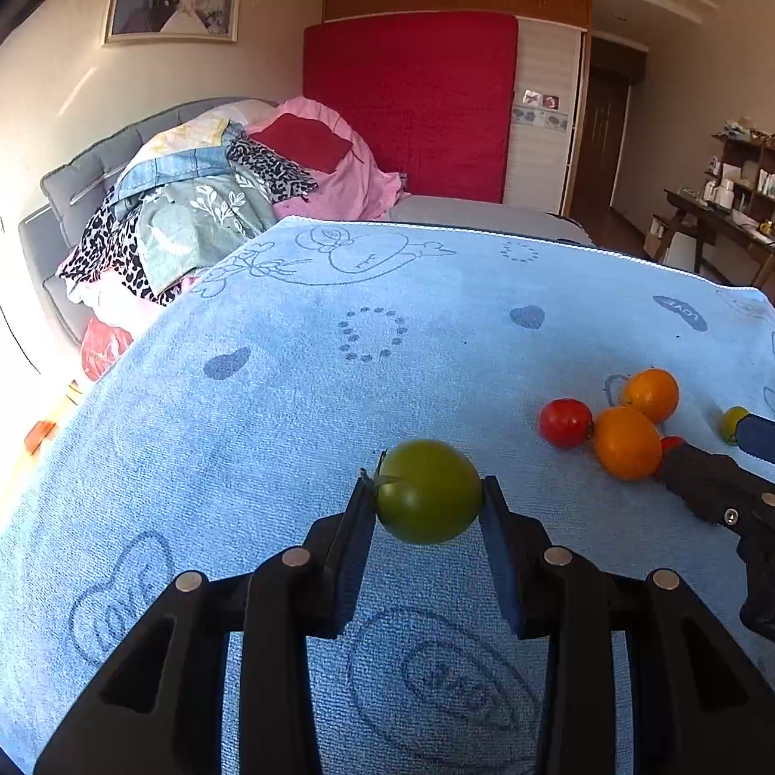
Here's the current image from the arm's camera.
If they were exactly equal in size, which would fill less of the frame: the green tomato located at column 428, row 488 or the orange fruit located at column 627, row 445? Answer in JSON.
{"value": "the orange fruit"}

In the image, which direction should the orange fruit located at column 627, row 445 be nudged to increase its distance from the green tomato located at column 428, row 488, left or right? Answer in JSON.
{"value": "right"}

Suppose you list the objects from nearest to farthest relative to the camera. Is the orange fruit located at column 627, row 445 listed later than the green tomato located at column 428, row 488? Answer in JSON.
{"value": "yes"}

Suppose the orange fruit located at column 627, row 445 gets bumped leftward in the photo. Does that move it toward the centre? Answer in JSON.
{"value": "yes"}

